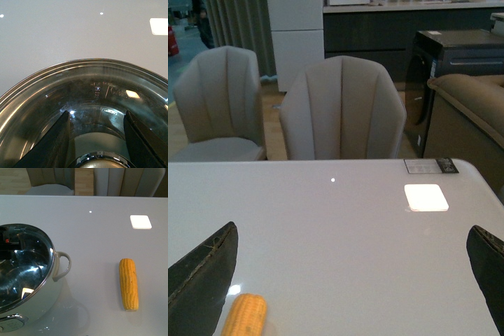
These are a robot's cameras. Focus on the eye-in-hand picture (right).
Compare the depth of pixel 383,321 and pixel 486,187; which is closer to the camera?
Pixel 383,321 and pixel 486,187 differ in depth, and the closer of them is pixel 383,321.

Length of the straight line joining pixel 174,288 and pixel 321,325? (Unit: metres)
The vector from pixel 174,288 to pixel 321,325 has a length of 0.402 metres.

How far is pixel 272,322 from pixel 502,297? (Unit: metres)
A straight line from pixel 272,322 to pixel 502,297 would be 0.402 metres long.

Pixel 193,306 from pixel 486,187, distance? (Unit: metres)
The distance from pixel 193,306 to pixel 486,187 is 0.790 metres.

